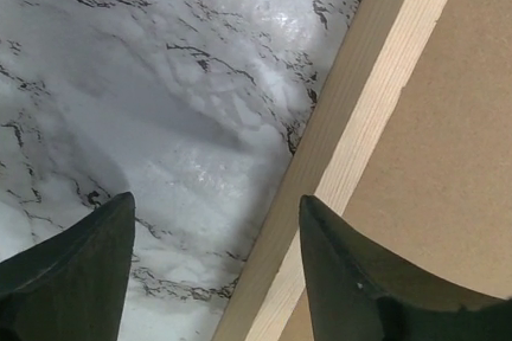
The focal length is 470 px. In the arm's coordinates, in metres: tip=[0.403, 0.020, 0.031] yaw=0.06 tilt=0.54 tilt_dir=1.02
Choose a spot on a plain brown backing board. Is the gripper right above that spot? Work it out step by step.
Plain brown backing board: at (485, 187)
Going straight down, the gripper lands at: (204, 184)
Gap right in the picture ≈ 0.116 m
Gap up in the picture ≈ -0.016 m
Picture right, in the arm's axes = (cos(yaw), sin(yaw)) = (cos(0.06), sin(0.06)) = (0.998, 0.060)
Picture up, in the arm's axes = (-sin(yaw), cos(yaw)) = (-0.060, 0.998)
Move = gap right * picture right + gap up * picture up = 0.116 * (0.998, 0.060) + (-0.016) * (-0.060, 0.998) = (0.117, -0.009) m
Goal = tip + move = (0.403, 0.020) + (0.117, -0.009) = (0.520, 0.011) m
Length of the move = sqrt(0.117^2 + (-0.009)^2) = 0.117 m
Lined up (within 0.02 m)? 0.117 >= 0.02, so no
